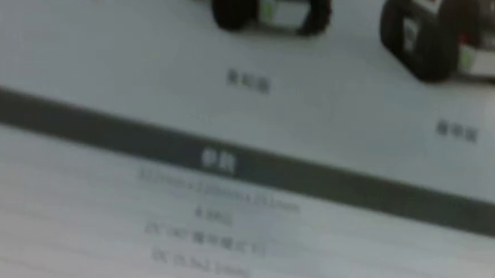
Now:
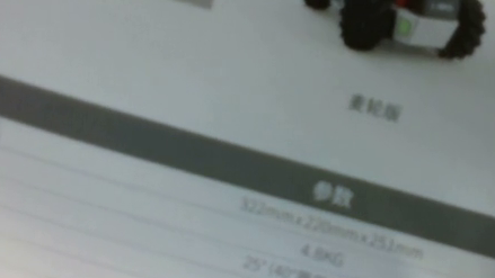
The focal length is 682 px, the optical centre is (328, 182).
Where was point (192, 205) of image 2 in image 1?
[95, 178]
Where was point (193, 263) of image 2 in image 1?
[99, 230]
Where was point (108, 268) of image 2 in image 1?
[22, 239]
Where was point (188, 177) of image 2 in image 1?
[91, 153]
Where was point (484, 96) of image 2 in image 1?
[337, 72]
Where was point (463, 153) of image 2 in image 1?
[324, 120]
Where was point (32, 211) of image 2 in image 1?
out of view
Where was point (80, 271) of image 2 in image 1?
out of view
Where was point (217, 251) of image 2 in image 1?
[119, 217]
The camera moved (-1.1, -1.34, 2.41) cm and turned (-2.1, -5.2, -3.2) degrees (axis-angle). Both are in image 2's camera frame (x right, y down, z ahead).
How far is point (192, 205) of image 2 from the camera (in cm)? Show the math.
Same point in image 1: (95, 178)
Lens distortion: small
With the camera's turn undone = (95, 178) rotated by (2.1, 5.2, 3.2) degrees = (163, 142)
Shift in y = 142 - 205 = -63 px
Pixels from centre = 142 - 182 = -40 px
Depth = (focal length × move down - pixels from centre × move ahead) / shift = (682 × (-1.34) - (-40) × 2.41) / (-63) = (-913.88 - (-96.4)) / (-63) = -817.48 / (-63) = 13.0 cm
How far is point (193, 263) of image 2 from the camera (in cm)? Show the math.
Same point in image 1: (99, 230)
Lens distortion: small
With the camera's turn undone = (99, 230) rotated by (2.1, 5.2, 3.2) degrees = (165, 193)
Shift in y = 193 - 263 = -70 px
Pixels from centre = 193 - 182 = 11 px
Depth = (focal length × move down - pixels from centre × move ahead) / shift = (682 × (-1.34) - 11 × 2.41) / (-70) = (-913.88 - 26.51) / (-70) = -940.39 / (-70) = 13.4 cm
